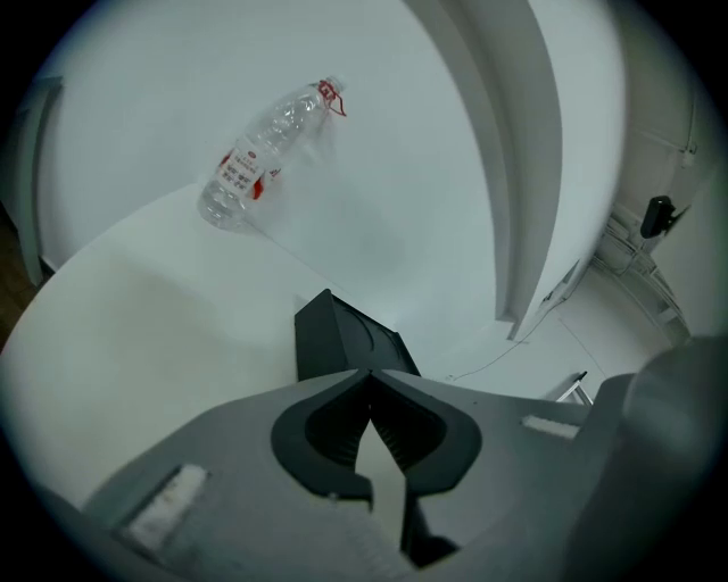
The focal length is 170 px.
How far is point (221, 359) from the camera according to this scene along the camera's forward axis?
133 mm

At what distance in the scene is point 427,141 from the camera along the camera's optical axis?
0.289m

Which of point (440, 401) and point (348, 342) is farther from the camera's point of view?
point (348, 342)

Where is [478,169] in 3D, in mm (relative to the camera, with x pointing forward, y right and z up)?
(359, 302, 319)

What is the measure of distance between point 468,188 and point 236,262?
55.8 cm

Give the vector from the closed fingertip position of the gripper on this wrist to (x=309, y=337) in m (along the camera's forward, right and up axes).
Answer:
(0.111, -0.082, -0.012)

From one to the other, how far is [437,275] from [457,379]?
1.667 meters

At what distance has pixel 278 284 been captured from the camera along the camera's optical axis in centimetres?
28.0

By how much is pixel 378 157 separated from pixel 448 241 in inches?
13.19

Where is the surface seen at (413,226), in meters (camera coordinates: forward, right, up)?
(0.429, 0.126, 0.162)

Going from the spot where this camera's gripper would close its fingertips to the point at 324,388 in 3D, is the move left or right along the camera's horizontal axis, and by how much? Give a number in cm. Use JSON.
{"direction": "left", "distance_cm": 3.0}

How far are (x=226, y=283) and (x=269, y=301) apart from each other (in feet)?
0.218

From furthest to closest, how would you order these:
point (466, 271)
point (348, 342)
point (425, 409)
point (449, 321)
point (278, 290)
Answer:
1. point (449, 321)
2. point (466, 271)
3. point (278, 290)
4. point (348, 342)
5. point (425, 409)

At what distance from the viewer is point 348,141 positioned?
258mm

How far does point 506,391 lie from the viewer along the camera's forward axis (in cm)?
133.5

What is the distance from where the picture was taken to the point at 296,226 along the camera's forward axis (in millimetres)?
339

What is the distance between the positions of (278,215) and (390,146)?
0.264 metres

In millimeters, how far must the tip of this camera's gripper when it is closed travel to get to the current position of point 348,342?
114

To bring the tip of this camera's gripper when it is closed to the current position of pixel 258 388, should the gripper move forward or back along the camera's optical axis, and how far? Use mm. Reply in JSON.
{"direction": "forward", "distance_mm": 37}

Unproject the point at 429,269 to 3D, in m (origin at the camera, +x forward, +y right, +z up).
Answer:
(0.562, 0.216, 0.063)

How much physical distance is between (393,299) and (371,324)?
301 mm

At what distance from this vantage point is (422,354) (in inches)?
44.04

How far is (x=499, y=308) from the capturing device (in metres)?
1.089

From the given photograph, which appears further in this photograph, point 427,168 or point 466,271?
point 466,271

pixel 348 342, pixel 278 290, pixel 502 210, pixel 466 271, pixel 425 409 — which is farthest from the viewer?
pixel 466 271

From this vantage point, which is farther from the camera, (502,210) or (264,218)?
(502,210)

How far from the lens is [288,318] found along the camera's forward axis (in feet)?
0.827
